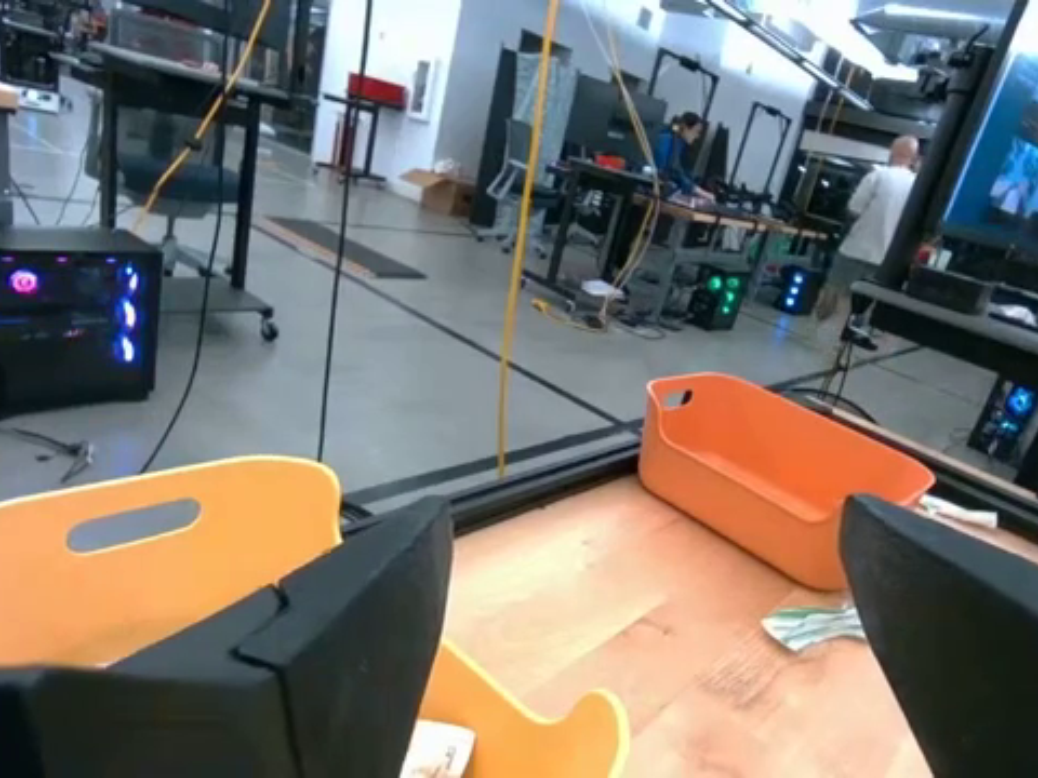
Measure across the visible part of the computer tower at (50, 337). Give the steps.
True span ≈ 47.2 cm
Edges: (50, 227), (50, 407)
Span in pixels = 407 - 227 = 180 px
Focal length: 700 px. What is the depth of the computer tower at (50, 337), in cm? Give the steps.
Depth = focal length · true span / span in pixels = 700 · 47.2 / 180 = 183.6 cm
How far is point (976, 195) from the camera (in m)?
1.023
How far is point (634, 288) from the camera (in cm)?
415.5
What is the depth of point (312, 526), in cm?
30.2
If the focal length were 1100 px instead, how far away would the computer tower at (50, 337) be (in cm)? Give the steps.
Depth = focal length · true span / span in pixels = 1100 · 47.2 / 180 = 288.4 cm
